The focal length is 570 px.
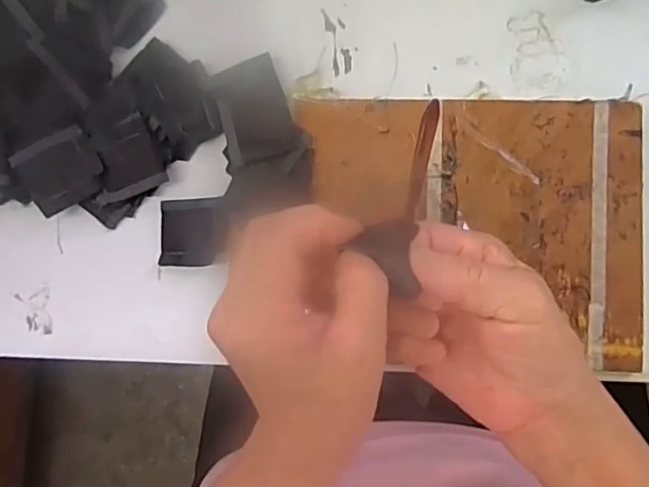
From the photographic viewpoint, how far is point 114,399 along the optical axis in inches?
46.56

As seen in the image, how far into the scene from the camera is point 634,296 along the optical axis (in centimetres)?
36.8

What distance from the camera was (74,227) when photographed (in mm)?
412

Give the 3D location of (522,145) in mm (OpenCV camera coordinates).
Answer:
(133, -65, 381)

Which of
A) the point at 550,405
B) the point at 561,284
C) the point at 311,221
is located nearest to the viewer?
the point at 311,221

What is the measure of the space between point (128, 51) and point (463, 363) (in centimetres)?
31.8

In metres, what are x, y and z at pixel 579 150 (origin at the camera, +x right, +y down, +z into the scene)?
(0.170, -0.062, 0.378)

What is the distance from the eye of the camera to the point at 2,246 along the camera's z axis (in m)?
0.417

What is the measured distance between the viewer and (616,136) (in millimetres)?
377

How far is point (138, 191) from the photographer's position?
1.313 feet

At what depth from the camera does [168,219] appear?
0.405m

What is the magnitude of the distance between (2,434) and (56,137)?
830 mm

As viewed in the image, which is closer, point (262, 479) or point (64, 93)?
point (262, 479)

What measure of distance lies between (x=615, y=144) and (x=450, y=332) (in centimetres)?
20.1

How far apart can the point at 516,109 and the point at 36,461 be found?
112.8cm

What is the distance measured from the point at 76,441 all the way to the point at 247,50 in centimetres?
105.0

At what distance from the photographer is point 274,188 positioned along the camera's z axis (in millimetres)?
386

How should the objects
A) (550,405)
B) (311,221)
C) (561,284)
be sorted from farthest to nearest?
(561,284) > (550,405) > (311,221)

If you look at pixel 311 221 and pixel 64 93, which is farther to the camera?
pixel 64 93

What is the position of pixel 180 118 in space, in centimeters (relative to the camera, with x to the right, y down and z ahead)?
(-10.0, -8.7, 39.6)

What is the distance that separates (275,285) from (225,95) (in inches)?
8.74

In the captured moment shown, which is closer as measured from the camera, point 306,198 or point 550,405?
point 550,405

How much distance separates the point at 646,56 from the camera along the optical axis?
1.282 ft
